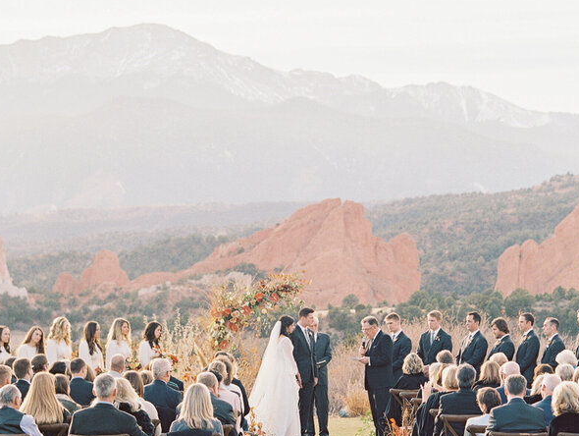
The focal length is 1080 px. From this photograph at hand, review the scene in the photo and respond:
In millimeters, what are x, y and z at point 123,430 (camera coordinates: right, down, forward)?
(-1394, 1780, 9349)

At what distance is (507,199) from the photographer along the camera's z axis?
78.9 m

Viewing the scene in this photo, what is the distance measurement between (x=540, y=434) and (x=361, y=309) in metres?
25.7

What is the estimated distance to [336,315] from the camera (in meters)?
34.0

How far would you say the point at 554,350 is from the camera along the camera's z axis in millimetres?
14234

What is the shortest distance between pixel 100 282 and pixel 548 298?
23914mm

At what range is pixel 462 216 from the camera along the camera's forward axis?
2895 inches

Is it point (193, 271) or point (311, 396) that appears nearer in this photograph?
point (311, 396)

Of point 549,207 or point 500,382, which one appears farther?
point 549,207

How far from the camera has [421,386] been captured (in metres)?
13.0

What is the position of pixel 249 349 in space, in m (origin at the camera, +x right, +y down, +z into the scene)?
(-0.70, 2.34, 19.71)

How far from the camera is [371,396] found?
15.9 meters

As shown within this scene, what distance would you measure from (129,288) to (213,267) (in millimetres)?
4219

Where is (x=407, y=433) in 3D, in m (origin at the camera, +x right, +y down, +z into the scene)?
(1.37, 2.47, 12.60)

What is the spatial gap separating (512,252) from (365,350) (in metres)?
38.3

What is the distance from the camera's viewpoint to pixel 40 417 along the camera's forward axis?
963 cm

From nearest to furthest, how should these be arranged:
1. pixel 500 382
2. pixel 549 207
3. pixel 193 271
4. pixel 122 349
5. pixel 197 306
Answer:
pixel 500 382
pixel 122 349
pixel 197 306
pixel 193 271
pixel 549 207

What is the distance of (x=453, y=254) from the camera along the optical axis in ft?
209

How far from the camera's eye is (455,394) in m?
10.8

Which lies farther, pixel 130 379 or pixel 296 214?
pixel 296 214

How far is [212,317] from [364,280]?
1287 inches

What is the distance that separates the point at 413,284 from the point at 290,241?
6380 mm

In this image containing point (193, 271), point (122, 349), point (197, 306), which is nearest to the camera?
point (122, 349)
